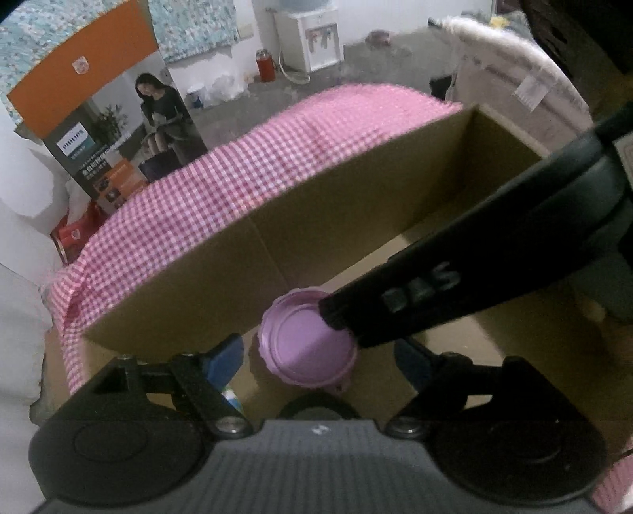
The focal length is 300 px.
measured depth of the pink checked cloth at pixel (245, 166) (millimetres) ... 307
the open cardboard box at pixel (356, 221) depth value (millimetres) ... 201
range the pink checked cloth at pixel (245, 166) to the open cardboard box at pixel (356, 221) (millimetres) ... 171
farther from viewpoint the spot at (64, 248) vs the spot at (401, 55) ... spot at (401, 55)
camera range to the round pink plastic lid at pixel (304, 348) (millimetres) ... 209
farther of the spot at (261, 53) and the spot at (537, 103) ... spot at (261, 53)
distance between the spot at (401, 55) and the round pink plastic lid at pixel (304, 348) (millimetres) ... 1776
